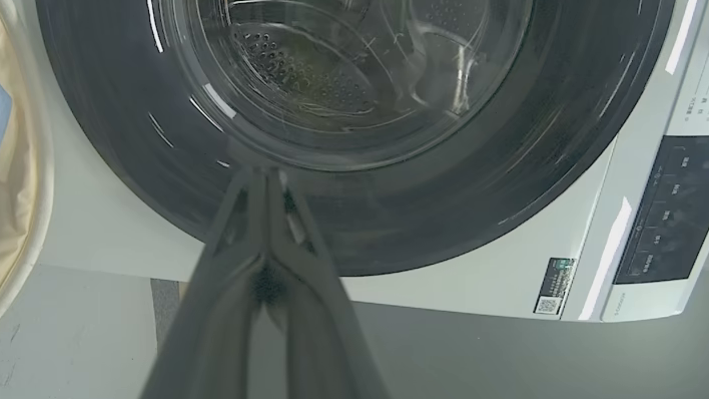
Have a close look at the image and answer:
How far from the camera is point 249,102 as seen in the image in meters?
0.473

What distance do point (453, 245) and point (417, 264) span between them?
39mm

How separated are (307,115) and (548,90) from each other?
0.713ft

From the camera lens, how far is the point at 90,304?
1.108m

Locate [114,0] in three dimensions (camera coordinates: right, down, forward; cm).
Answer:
(-21.0, -17.5, 39.4)

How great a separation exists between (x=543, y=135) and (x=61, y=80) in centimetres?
43.4

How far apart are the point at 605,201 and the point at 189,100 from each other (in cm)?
41.9

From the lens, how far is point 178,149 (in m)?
0.455

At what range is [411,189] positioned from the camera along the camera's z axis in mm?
482

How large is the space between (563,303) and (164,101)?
1.521 ft

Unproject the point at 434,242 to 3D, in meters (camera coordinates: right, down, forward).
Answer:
(0.075, 0.041, 0.490)

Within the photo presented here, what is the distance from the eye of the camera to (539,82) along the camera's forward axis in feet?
1.452

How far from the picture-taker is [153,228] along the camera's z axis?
19.87 inches

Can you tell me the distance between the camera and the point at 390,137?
0.487m

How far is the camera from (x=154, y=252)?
519mm

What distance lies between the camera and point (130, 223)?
50.1 centimetres

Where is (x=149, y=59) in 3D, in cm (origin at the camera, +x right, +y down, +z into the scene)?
(-19.1, -13.0, 42.8)

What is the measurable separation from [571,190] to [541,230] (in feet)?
0.166
